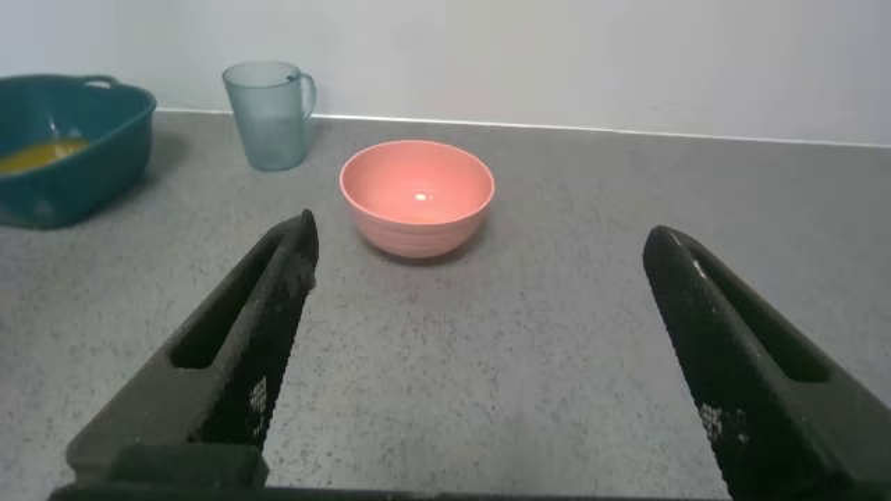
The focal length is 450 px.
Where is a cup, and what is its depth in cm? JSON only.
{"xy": [272, 114], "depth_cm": 51.0}
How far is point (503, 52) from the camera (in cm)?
63.8
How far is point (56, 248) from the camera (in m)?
0.433
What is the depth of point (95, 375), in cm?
33.4
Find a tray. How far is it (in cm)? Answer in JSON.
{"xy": [113, 153], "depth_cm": 45.3}
